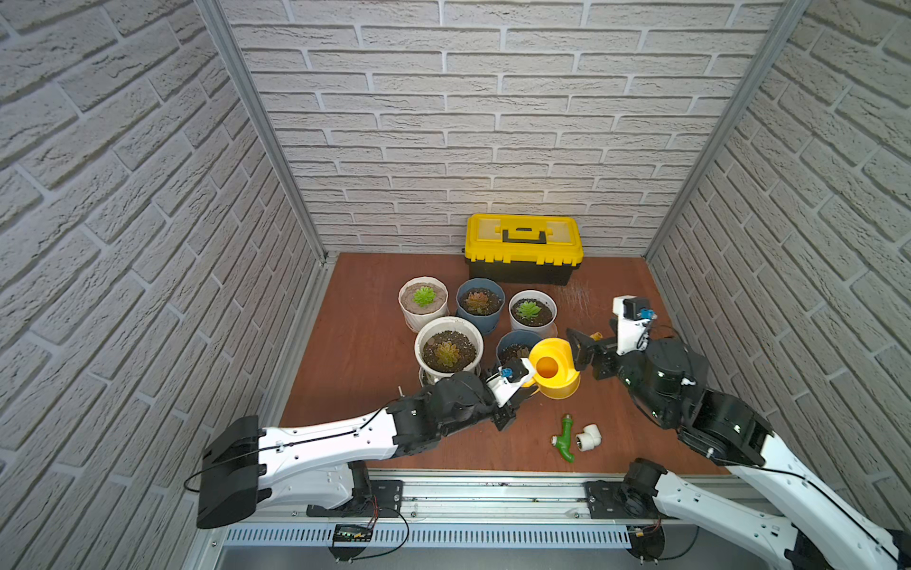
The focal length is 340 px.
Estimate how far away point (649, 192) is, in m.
1.067
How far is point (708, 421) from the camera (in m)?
0.445
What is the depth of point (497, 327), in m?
1.021
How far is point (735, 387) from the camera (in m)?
0.868
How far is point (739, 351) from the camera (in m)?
0.856
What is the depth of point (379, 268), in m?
1.194
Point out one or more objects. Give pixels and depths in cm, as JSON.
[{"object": "cream faceted pot clay soil", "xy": [422, 299], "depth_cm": 95.2}, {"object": "yellow black toolbox", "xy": [518, 249], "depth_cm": 101.9}, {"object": "bright green succulent cream pot", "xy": [424, 296], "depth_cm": 95.3}, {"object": "green succulent small white pot", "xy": [527, 309], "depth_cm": 95.1}, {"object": "reddish succulent back blue pot", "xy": [477, 301], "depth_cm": 96.6}]
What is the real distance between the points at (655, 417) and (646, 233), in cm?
87.1
